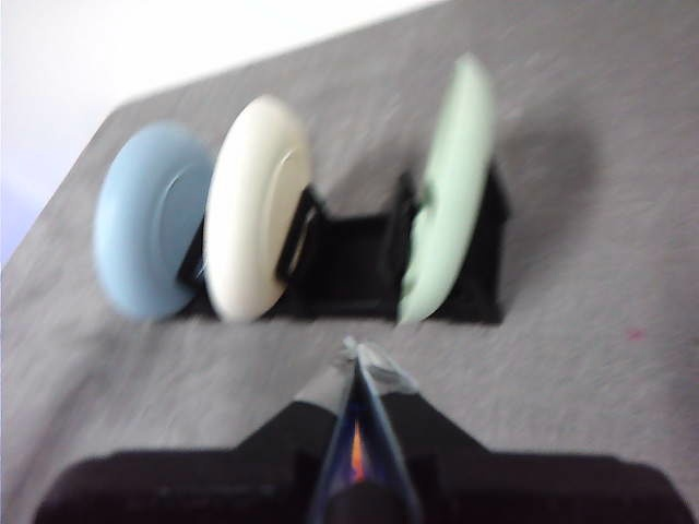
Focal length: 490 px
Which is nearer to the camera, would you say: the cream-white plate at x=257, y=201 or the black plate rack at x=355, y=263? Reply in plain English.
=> Of the black plate rack at x=355, y=263 and the cream-white plate at x=257, y=201, the one nearer the lens is the cream-white plate.
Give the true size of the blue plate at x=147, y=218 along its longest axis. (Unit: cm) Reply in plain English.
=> The longest visible dimension of the blue plate at x=147, y=218 is 18.8 centimeters.
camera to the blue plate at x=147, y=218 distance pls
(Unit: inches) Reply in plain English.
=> From where the picture was taken, the blue plate at x=147, y=218 is about 17.2 inches away.
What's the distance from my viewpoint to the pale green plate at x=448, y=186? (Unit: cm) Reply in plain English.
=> The distance from the camera to the pale green plate at x=448, y=186 is 26.8 centimeters.
